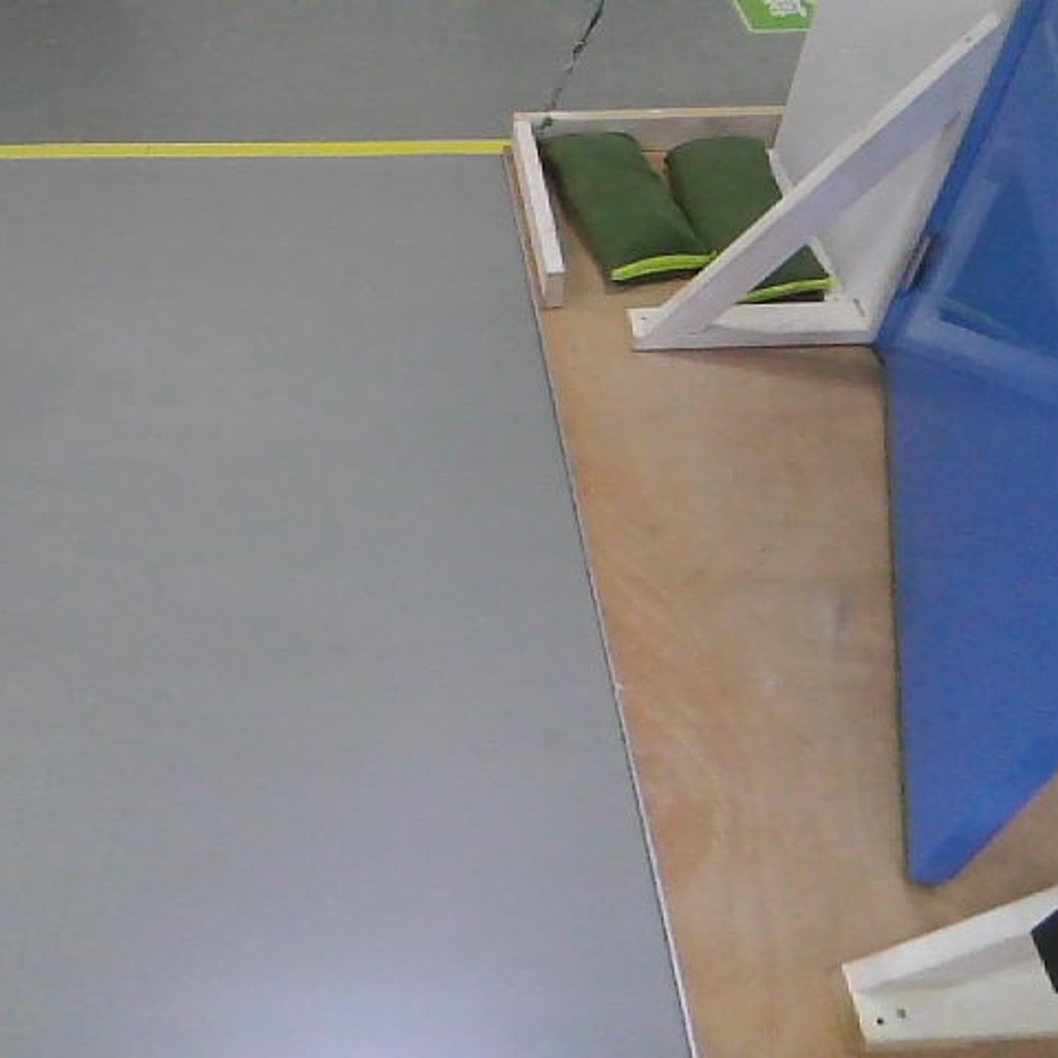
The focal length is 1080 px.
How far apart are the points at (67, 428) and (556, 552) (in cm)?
84.7
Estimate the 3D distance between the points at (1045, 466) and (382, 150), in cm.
167.2
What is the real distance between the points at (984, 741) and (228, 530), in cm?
104.4
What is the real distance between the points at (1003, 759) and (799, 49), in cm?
154.6
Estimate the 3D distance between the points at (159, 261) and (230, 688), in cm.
96.7
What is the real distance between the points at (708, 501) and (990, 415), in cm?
47.7
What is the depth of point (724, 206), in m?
2.090
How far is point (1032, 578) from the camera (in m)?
1.063
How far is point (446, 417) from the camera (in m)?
1.840
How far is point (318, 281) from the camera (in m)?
2.104
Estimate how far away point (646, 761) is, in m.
1.397
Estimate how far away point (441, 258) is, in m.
2.110
